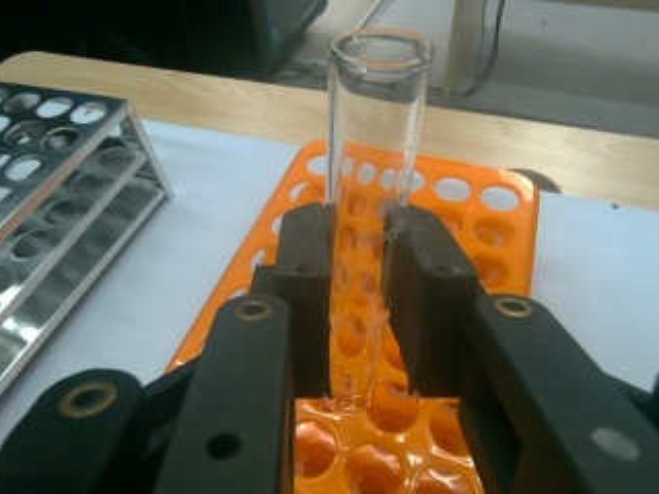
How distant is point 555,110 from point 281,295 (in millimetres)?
1615

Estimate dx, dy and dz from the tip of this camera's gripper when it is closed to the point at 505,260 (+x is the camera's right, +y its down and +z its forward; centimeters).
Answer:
(6.6, -0.3, 7.6)

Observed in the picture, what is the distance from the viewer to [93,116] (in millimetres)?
235

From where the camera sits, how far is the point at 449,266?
0.079 metres

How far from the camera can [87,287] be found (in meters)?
0.243

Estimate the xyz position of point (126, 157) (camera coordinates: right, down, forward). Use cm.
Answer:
(-11.9, -5.3, 26.0)

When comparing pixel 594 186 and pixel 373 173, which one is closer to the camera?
pixel 373 173

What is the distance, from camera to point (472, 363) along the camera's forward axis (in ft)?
0.257

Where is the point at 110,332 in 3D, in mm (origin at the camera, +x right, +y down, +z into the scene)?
(-117, 45, 235)

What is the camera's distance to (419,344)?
81 mm

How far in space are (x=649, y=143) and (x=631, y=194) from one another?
0.205 feet

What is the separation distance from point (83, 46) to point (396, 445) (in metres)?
1.516

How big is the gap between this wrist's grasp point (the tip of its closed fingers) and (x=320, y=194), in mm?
117

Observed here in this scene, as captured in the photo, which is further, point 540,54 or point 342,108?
point 540,54

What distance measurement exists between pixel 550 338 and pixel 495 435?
18 millimetres

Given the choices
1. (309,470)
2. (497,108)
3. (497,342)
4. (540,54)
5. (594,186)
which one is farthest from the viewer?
(540,54)

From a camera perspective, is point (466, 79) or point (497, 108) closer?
point (497, 108)

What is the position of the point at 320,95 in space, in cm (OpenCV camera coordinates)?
(-0.8, -13.5, 39.9)

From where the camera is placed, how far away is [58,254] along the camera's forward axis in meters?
0.221

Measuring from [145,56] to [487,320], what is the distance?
1.553 metres

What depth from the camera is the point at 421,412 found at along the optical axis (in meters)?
0.152

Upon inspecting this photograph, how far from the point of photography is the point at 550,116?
1423 mm

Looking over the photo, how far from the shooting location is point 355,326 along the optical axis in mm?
96

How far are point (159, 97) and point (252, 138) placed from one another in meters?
0.145

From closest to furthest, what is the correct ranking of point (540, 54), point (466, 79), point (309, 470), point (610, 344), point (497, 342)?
point (497, 342), point (309, 470), point (610, 344), point (466, 79), point (540, 54)

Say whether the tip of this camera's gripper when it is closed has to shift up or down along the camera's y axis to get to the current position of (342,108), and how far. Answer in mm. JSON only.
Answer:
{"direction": "up", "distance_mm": 31}

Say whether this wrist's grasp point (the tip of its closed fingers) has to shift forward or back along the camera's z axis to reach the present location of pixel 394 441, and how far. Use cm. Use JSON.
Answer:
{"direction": "forward", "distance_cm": 3.4}
